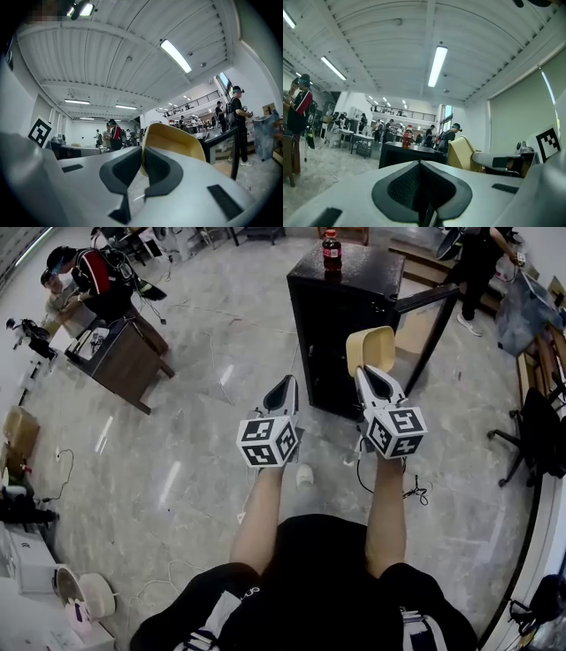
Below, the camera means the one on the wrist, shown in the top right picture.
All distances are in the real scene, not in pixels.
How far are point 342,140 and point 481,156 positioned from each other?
14.554ft

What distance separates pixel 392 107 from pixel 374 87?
2215 millimetres

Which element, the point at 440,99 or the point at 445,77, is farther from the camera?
the point at 440,99

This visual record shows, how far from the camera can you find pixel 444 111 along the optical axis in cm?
487.4

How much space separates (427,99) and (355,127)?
11.535ft

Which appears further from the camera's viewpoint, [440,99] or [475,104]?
[440,99]

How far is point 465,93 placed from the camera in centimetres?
290.2

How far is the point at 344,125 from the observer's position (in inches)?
106.45

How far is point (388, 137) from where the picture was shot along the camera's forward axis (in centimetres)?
341.2

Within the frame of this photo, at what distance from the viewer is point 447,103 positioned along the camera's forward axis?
3.28m

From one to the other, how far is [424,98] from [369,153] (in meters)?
3.03

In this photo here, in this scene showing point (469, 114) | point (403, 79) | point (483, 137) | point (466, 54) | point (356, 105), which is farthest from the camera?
point (356, 105)

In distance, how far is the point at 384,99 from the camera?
14.891ft

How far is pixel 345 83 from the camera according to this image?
275.3 centimetres

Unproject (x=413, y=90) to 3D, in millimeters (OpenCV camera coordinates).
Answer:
(-434, -909, 3221)

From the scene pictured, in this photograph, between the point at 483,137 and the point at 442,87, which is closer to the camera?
the point at 483,137

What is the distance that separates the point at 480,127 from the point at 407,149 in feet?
8.40

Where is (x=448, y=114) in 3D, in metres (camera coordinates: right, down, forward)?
(1.338, 0.038, 4.608)

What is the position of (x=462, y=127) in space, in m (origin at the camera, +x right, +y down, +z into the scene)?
(1.554, 0.563, 3.172)

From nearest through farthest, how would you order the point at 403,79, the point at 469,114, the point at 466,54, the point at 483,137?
the point at 466,54
the point at 483,137
the point at 403,79
the point at 469,114

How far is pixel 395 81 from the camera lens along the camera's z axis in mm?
2666

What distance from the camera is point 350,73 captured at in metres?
2.17

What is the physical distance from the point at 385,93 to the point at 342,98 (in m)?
2.67
